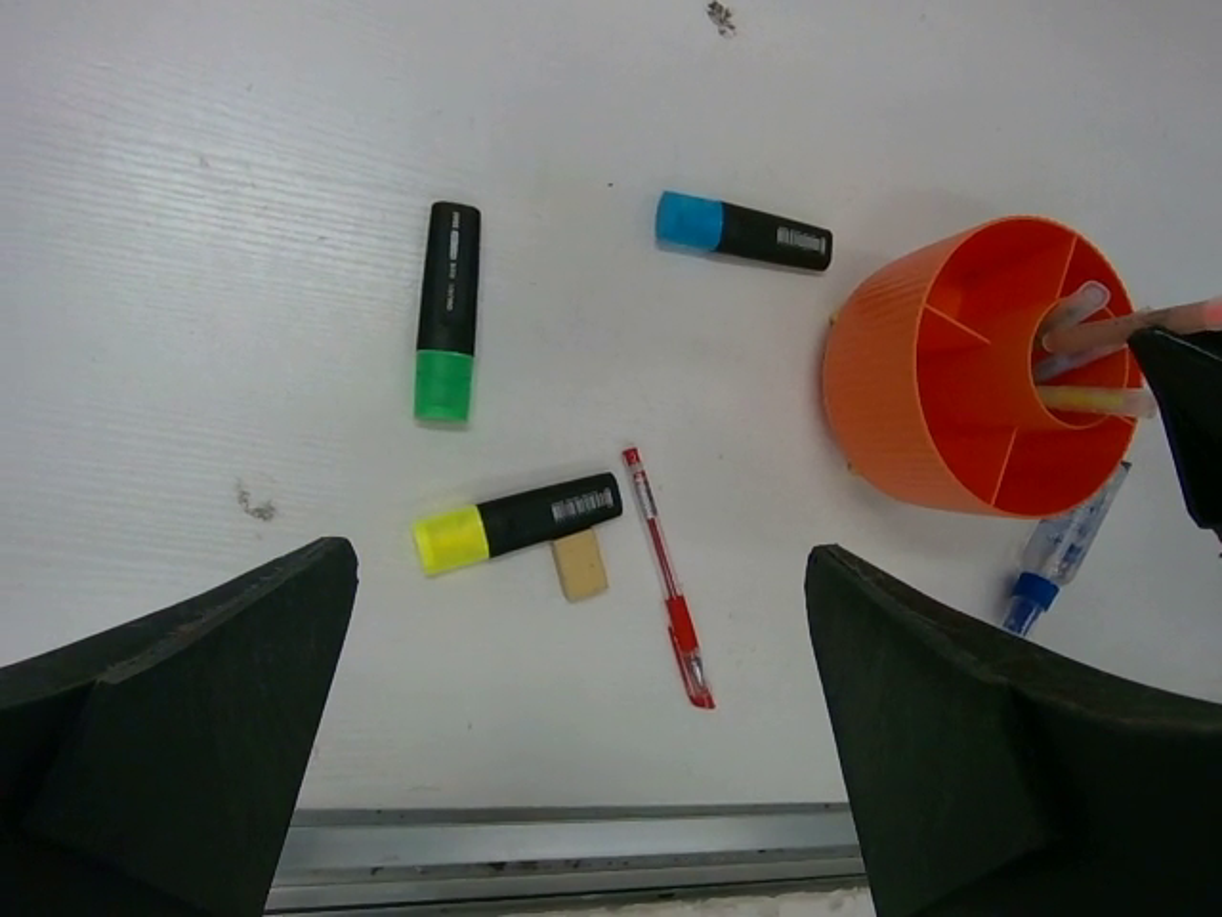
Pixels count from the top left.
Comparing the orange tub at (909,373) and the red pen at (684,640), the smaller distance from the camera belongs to the orange tub.
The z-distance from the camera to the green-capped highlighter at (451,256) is 35.3 cm.
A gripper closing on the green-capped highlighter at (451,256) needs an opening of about 2.6 cm.
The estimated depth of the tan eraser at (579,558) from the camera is 37.7 cm.
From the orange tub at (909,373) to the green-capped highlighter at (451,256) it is 22.0 cm.
